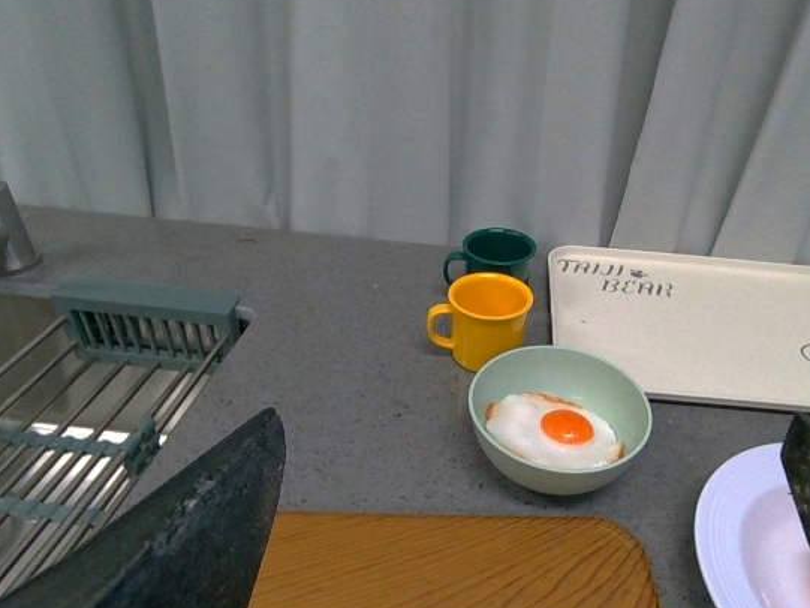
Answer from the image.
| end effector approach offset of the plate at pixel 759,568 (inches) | 6.8 |
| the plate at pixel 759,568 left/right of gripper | right |
